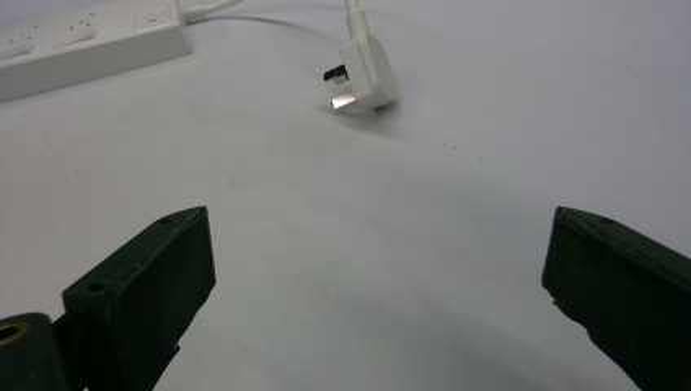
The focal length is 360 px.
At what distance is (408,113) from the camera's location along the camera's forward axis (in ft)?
0.685

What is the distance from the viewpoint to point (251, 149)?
0.654 feet

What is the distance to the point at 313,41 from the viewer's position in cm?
28.0

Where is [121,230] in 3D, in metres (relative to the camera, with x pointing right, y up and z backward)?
(-0.107, -0.017, -0.168)

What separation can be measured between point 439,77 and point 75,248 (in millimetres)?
223

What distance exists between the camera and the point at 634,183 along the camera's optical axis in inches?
6.29

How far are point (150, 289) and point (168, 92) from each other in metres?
0.221

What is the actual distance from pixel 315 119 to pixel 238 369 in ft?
0.458

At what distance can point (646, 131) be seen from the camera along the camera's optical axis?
0.182 m

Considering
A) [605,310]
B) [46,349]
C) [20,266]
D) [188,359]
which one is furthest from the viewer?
[20,266]

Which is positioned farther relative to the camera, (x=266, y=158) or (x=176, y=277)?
(x=266, y=158)

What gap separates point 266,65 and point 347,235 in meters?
0.165

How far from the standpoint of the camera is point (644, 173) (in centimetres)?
16.3

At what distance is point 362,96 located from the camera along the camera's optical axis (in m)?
0.186

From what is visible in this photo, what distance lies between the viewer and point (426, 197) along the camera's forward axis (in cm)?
16.5

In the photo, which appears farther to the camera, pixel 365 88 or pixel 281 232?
pixel 365 88

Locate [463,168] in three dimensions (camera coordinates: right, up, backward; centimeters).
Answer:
(5.9, 1.3, -17.5)

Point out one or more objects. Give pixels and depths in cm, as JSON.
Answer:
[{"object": "plug", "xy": [365, 77], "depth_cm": 18.3}, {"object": "strip", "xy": [82, 41], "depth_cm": 26.2}]
